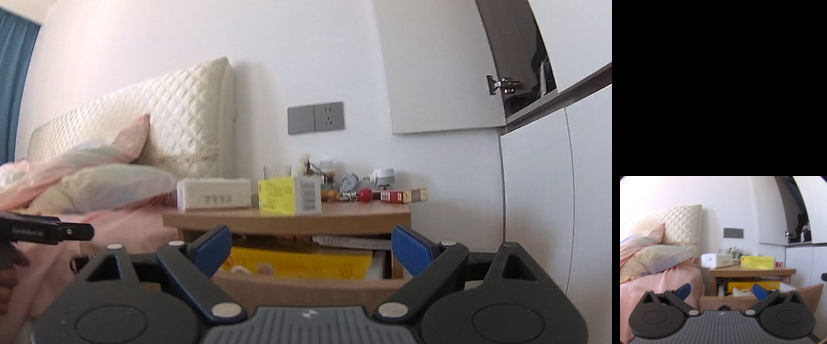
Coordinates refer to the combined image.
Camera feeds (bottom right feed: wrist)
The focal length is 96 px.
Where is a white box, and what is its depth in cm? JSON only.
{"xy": [722, 260], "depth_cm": 41.0}
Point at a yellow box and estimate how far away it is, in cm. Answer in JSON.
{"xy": [757, 262], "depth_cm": 39.6}
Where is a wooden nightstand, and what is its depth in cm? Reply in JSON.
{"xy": [751, 272], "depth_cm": 35.0}
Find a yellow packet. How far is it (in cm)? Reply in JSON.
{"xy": [745, 284], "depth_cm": 38.8}
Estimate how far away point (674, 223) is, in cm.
61.7
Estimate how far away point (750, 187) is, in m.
0.756
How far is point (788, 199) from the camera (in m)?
0.759
